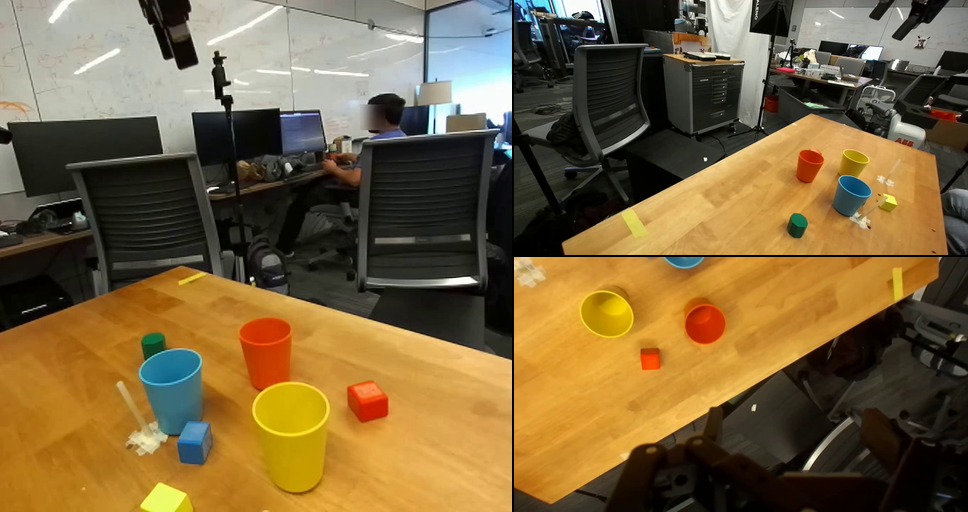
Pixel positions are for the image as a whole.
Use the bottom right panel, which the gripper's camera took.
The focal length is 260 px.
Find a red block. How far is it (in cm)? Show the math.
Location: (650, 360)
Endpoints: (649, 348), (650, 370)
Apparent size = sqrt((650 - 649)^2 + (370 - 348)^2) = 22 px
True size: about 4.5 cm
Depth = focal length * true size / apparent size = 260 * 4.5 / 22 = 53.2 cm
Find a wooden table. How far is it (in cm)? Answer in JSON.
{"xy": [758, 372], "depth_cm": 67.1}
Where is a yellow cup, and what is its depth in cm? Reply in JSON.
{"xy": [606, 315], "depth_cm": 49.1}
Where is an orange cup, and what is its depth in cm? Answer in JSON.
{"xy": [705, 325], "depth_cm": 54.7}
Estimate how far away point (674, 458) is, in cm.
11.1
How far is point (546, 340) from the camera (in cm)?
49.3
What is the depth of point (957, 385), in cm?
211.4
